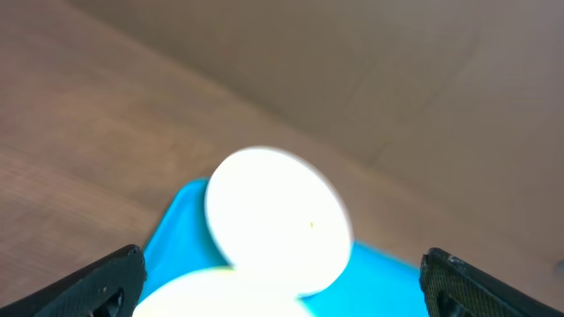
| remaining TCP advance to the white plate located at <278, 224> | 20.5 cm. |
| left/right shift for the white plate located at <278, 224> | Left 0.5 cm. |
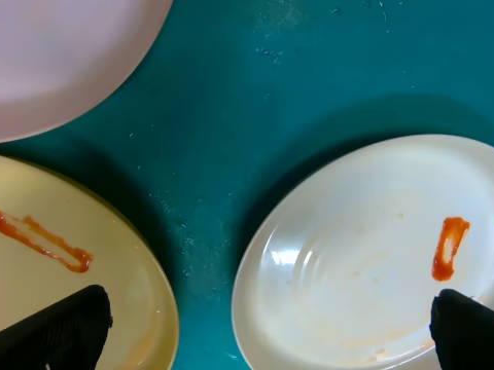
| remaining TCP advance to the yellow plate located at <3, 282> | 6.0 cm. |
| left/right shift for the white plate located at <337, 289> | Right 4.1 cm. |
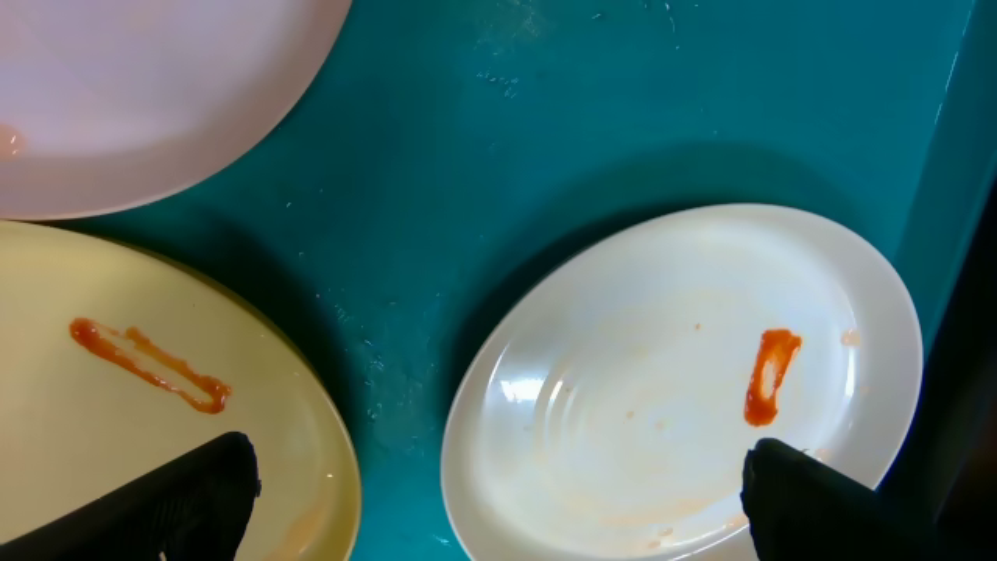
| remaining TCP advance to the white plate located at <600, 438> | 8.4 cm. |
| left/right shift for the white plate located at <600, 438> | Right 4.1 cm. |
